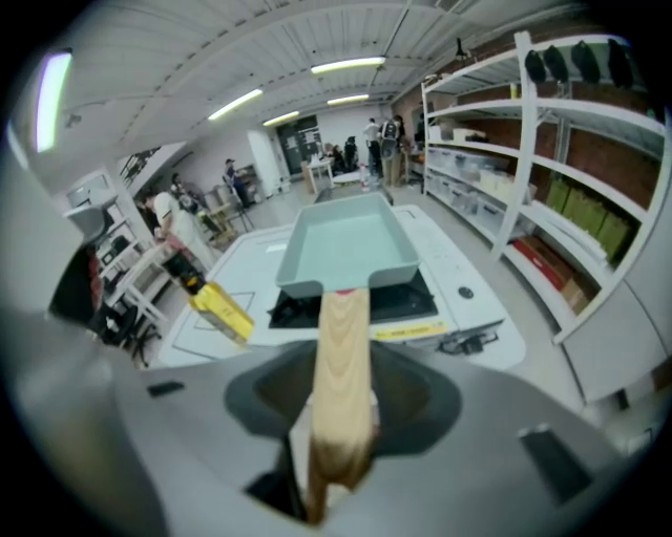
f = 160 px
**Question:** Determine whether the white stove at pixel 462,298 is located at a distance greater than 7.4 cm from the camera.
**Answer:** Yes

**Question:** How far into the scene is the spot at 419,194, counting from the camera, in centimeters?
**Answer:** It's roughly 274.9 cm from the lens.

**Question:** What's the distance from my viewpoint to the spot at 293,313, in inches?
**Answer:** It's 8.0 in away.

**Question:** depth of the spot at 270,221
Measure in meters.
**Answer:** I'd say 3.168 m.

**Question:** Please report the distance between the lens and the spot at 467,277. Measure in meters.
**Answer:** The depth is 0.196 m.

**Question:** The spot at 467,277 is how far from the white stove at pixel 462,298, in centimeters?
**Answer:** Around 4.8 cm.

